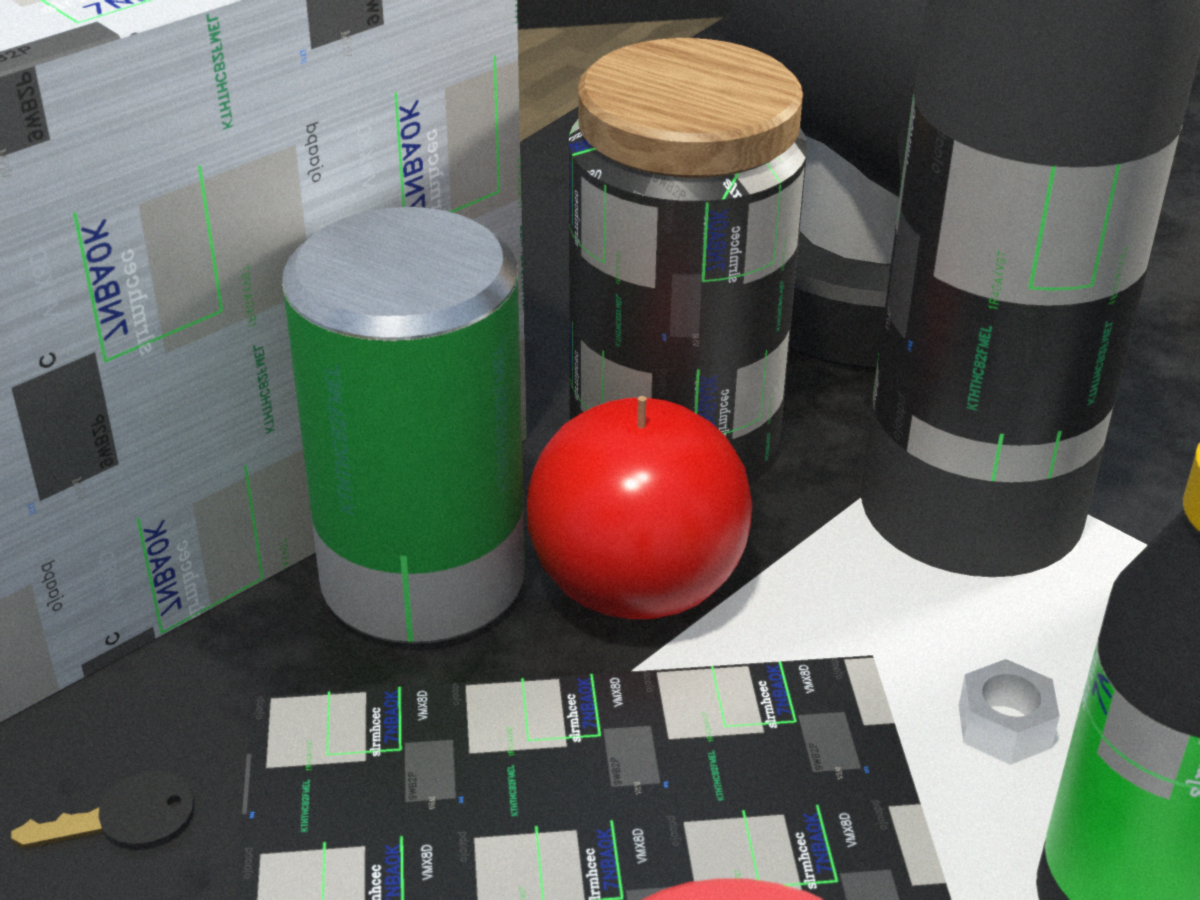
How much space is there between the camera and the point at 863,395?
0.636 meters

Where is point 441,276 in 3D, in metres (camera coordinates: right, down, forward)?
(-0.044, -0.048, 0.472)

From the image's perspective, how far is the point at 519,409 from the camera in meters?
0.506

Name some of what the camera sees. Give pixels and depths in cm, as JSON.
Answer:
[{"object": "jar", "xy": [686, 234], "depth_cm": 52.0}, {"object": "can", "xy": [410, 419], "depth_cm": 47.2}]

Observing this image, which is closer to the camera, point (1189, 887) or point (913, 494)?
point (1189, 887)

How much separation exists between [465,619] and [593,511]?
5.8cm

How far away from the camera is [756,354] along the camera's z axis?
55.8 centimetres

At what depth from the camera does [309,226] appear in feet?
1.625

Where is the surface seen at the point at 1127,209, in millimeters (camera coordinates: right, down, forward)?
(147, -67, 476)

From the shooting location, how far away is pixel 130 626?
0.521 m

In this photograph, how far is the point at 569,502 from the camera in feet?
1.651

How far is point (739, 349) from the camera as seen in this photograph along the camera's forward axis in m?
0.552

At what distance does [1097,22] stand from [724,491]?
16.7 cm

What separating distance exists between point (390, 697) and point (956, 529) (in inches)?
7.41

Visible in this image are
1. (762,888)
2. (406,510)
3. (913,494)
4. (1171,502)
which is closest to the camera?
(762,888)

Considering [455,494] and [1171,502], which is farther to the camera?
[1171,502]

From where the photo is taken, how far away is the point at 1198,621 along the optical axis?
0.372 metres

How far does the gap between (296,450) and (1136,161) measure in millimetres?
263
